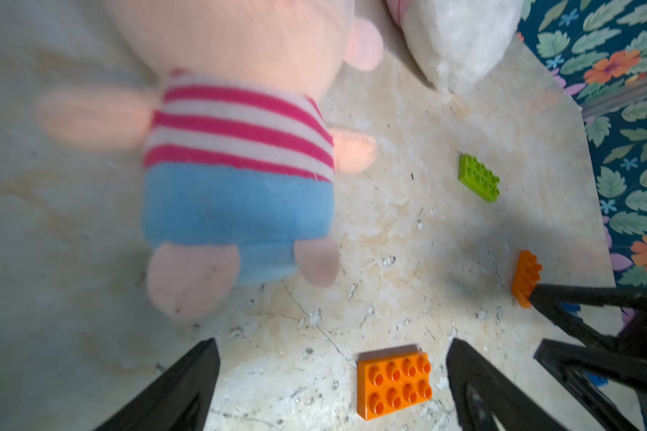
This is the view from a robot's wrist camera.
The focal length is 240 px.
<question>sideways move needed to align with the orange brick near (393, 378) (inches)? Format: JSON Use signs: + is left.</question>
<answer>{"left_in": -1.6}</answer>
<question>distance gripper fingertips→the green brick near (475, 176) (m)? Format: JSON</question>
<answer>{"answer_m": 0.258}</answer>
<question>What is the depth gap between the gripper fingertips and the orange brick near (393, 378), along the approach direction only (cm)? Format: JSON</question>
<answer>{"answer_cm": 4.3}</answer>
